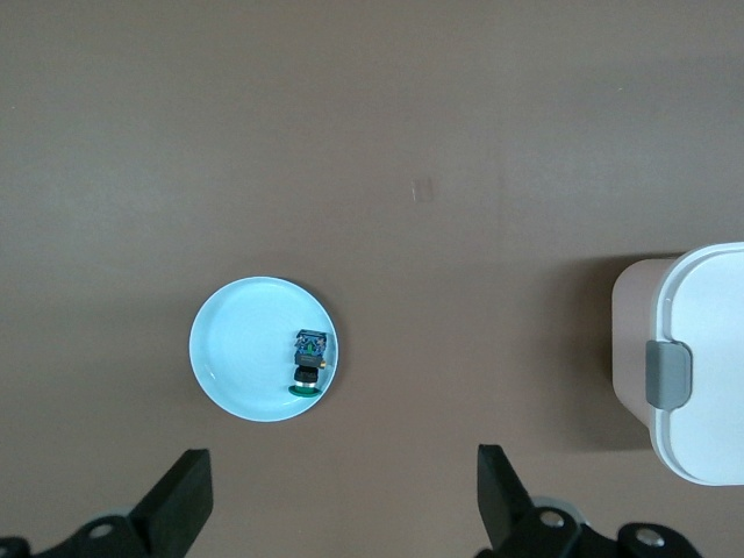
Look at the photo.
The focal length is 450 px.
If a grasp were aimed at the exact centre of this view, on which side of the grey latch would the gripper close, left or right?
Left.
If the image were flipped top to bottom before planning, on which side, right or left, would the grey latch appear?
Right.
